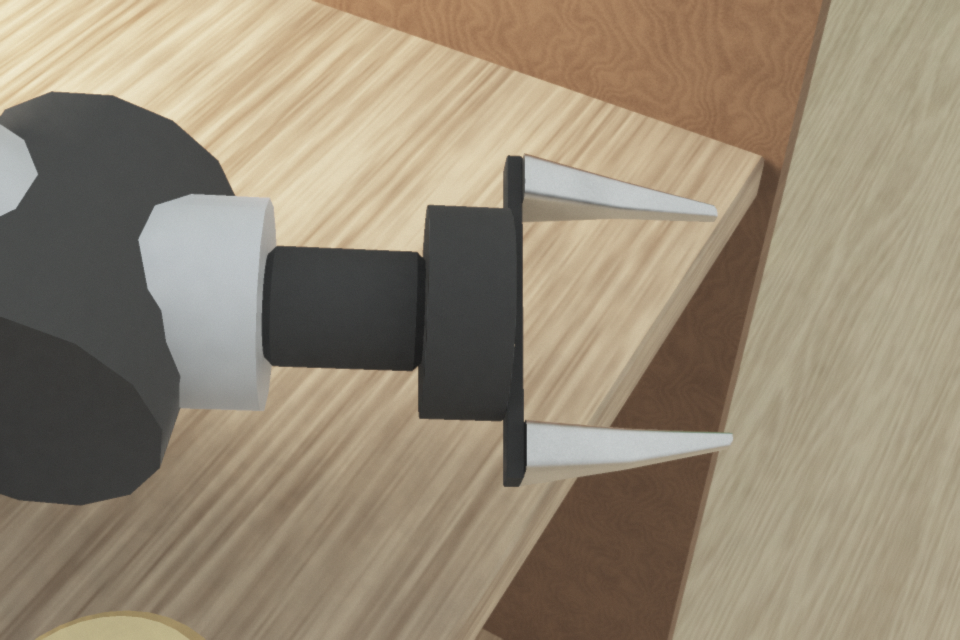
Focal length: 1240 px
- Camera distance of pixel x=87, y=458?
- 41.3 centimetres
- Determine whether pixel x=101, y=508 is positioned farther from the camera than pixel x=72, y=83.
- no
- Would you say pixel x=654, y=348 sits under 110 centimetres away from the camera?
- yes
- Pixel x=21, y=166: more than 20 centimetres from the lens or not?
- yes
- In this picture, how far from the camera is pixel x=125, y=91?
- 70.6 centimetres
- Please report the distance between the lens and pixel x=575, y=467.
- 42.3 centimetres
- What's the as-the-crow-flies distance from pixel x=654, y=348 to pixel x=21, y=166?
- 31.3 centimetres
